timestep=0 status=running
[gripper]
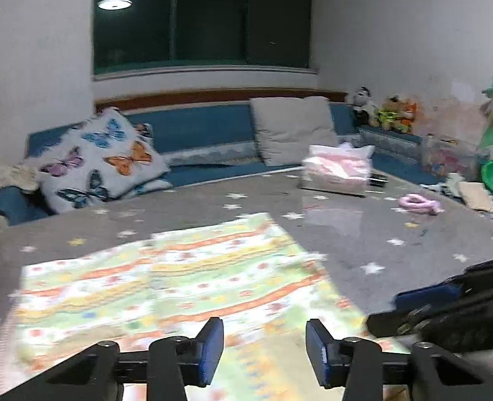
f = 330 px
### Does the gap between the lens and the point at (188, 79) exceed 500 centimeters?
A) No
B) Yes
A) No

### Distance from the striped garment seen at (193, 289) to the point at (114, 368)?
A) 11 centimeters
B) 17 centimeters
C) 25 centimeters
C) 25 centimeters

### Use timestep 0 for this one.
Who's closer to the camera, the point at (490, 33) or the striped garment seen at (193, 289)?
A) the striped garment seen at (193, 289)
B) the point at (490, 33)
A) the striped garment seen at (193, 289)

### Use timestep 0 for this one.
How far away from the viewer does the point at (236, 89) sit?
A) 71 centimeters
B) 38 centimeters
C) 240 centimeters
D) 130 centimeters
C) 240 centimeters

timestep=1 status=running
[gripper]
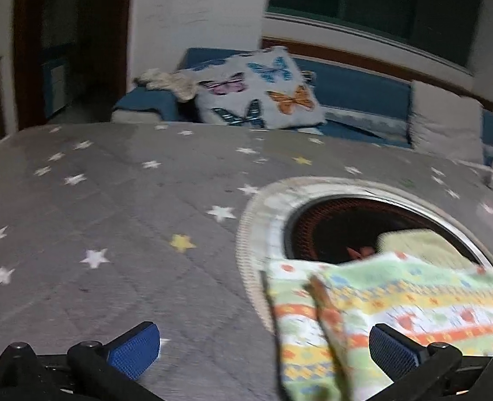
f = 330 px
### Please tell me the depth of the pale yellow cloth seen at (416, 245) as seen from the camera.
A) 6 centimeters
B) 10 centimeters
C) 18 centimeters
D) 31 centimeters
D) 31 centimeters

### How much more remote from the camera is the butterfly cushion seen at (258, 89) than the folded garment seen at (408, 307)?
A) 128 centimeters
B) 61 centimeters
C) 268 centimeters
A) 128 centimeters

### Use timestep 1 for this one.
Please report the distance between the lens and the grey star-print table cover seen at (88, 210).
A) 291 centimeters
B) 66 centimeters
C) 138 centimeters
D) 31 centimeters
D) 31 centimeters

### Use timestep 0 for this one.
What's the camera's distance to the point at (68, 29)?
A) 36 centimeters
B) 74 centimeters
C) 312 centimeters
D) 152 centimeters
D) 152 centimeters

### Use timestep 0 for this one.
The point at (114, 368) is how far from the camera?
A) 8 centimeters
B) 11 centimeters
A) 8 centimeters

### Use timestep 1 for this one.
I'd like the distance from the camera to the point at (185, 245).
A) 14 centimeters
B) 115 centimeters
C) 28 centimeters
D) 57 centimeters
C) 28 centimeters

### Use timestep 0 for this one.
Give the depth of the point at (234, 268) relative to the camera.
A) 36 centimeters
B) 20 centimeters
A) 36 centimeters

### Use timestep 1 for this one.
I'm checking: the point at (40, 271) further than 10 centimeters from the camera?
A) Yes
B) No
A) Yes

